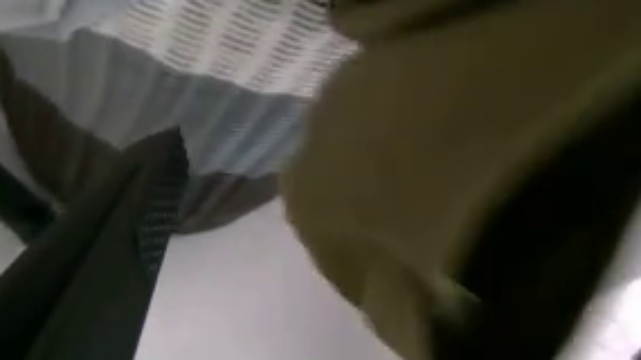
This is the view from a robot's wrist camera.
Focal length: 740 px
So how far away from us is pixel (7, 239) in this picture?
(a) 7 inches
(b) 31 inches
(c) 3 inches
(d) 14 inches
b
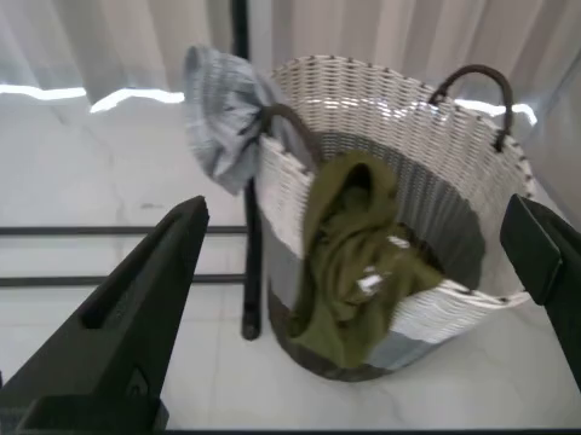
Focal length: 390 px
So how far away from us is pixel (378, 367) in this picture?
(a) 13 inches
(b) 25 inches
b
